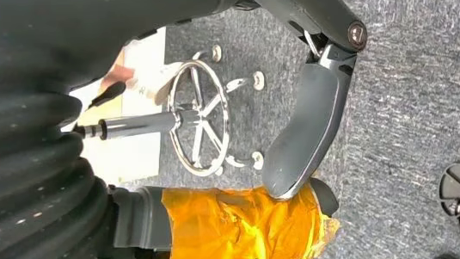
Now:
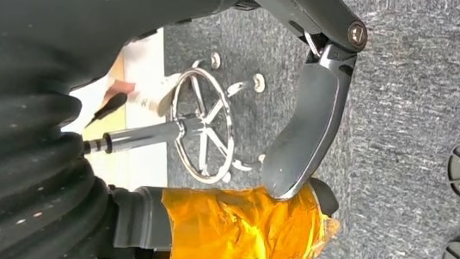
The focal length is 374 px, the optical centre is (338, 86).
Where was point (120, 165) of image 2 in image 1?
[114, 152]
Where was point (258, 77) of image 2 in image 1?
[258, 74]
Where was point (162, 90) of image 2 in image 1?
[161, 80]
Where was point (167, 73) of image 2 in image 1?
[167, 61]
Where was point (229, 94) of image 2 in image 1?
[227, 89]
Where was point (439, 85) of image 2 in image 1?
[439, 103]
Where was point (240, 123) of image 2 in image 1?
[236, 118]
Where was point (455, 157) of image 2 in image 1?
[448, 176]
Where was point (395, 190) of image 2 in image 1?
[386, 202]
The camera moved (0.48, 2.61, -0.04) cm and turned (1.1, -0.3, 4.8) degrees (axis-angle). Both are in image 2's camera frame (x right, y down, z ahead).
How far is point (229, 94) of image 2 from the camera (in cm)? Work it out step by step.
In image 1: (227, 89)
Lens distortion: small
Without the rotation = (227, 89) rotated by (-1.1, 0.3, -4.8) degrees = (230, 105)
Parallax in y = 105 - 94 = 11 px
Pixels from centre = 105 - 86 = 19 px
Depth = (focal length × move down - pixels from centre × move ahead) / parallax = (374 × 2.61 - 19 × (-0.04)) / 11 = (976.14 - (-0.76)) / 11 = 976.9 / 11 = 88.8 cm
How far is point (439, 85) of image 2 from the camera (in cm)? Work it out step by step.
In image 1: (439, 103)
Lens distortion: small
Without the rotation = (439, 103) rotated by (-1.1, 0.3, -4.8) degrees = (443, 102)
Parallax in y = 102 - 85 = 17 px
Pixels from centre = 102 - 86 = 16 px
Depth = (focal length × move down - pixels from centre × move ahead) / parallax = (374 × 2.61 - 16 × (-0.04)) / 17 = (976.14 - (-0.64)) / 17 = 976.78 / 17 = 57.5 cm
